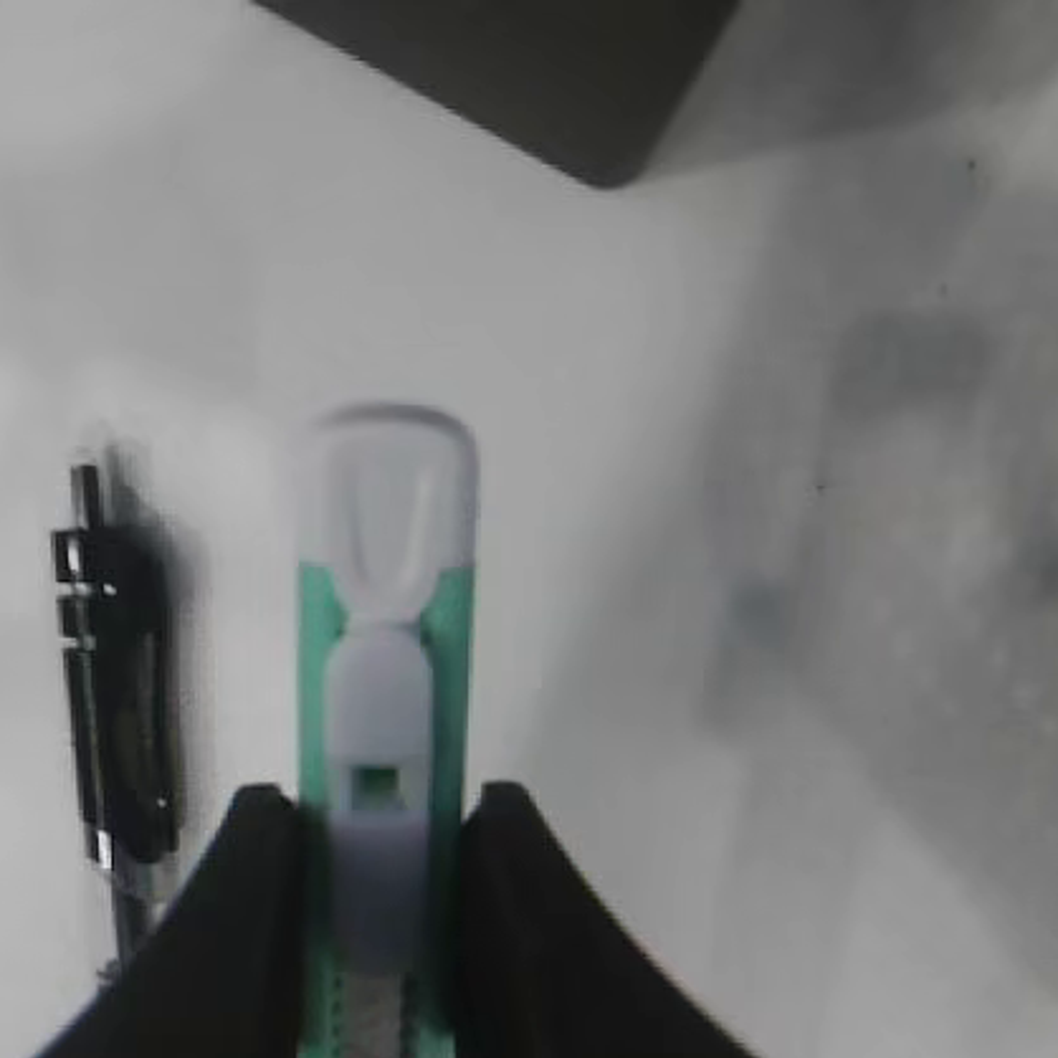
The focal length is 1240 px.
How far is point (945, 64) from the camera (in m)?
0.160
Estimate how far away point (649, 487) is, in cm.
17.2
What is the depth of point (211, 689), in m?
0.183
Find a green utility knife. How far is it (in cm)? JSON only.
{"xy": [388, 469], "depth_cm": 10.2}
